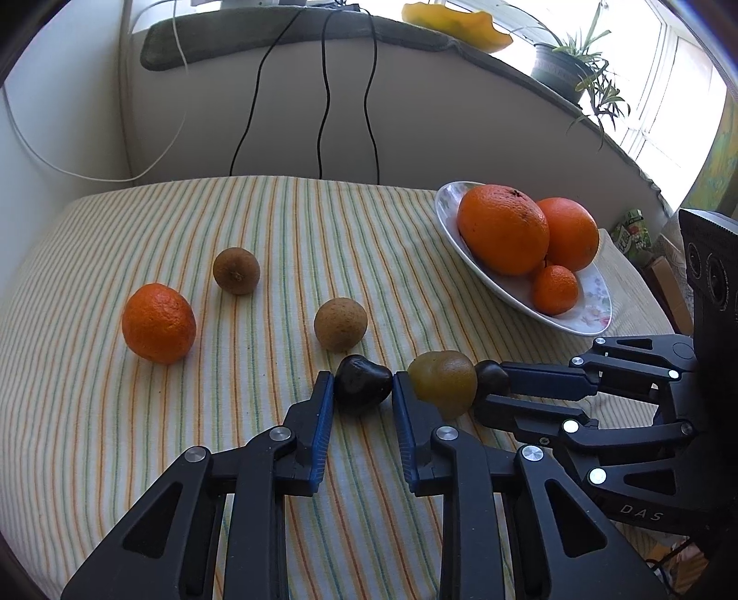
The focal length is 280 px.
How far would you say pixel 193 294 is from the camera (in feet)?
0.465

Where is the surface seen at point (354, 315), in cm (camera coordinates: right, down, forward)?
(-0.4, 0.4, 13.1)

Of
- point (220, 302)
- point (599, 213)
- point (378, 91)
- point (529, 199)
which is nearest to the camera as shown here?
point (220, 302)

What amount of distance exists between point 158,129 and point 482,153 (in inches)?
20.38

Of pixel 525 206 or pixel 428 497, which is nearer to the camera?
pixel 428 497

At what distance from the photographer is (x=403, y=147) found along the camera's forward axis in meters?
0.387

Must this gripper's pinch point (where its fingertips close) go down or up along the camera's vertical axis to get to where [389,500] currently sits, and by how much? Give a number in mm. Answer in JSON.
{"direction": "down", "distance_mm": 45}

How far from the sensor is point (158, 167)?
1.002ft

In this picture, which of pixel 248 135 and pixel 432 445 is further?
pixel 248 135

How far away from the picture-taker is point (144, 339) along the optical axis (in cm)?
9.4

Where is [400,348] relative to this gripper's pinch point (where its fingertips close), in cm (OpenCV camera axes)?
(2.0, -1.3, 1.8)

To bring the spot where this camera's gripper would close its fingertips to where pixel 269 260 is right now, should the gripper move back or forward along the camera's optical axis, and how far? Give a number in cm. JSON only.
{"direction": "forward", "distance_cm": 3.7}

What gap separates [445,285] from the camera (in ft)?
0.613

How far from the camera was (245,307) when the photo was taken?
5.68 inches

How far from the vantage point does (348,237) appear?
0.197 meters

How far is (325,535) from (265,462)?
5.1 centimetres

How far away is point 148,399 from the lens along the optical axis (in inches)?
3.94

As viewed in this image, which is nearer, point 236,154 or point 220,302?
point 220,302

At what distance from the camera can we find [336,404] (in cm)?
12.3

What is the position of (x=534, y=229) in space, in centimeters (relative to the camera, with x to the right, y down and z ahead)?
(11.3, -5.1, 15.7)

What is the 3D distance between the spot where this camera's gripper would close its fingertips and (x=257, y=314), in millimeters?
65

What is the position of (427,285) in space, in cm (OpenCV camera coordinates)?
(4.2, -1.4, 18.3)

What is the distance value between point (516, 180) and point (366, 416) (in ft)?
1.765

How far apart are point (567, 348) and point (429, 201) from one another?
18.3 centimetres

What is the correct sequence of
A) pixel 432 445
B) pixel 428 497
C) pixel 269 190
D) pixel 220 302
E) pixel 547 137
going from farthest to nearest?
pixel 547 137 → pixel 269 190 → pixel 220 302 → pixel 428 497 → pixel 432 445

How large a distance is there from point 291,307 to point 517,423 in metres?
0.126
